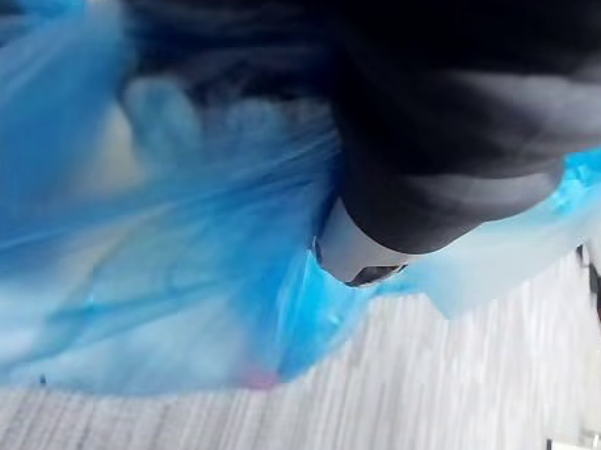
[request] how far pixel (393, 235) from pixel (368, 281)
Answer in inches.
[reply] Roughly 1.3 in.
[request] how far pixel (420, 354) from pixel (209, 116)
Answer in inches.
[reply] Roughly 61.3 in.
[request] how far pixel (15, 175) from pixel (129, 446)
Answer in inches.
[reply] Roughly 28.8 in.
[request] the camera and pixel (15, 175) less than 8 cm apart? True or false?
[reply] False.
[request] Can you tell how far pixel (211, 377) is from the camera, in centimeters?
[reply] Roughly 14.8 cm.
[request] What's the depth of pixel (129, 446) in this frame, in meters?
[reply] Roughly 0.713 m.
